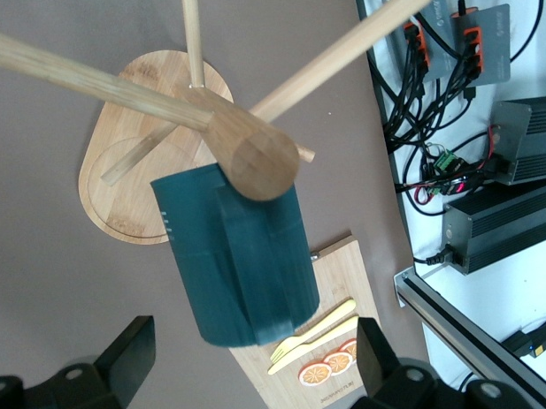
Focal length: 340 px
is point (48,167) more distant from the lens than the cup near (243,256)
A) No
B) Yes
B) Yes

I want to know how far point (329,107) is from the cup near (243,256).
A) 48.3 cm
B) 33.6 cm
B) 33.6 cm

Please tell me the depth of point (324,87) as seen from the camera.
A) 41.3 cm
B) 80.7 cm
A) 41.3 cm

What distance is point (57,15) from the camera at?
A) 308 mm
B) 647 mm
A) 308 mm

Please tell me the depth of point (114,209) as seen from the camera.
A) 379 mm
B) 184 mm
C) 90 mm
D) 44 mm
A) 379 mm

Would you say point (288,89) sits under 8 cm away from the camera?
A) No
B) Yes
A) No

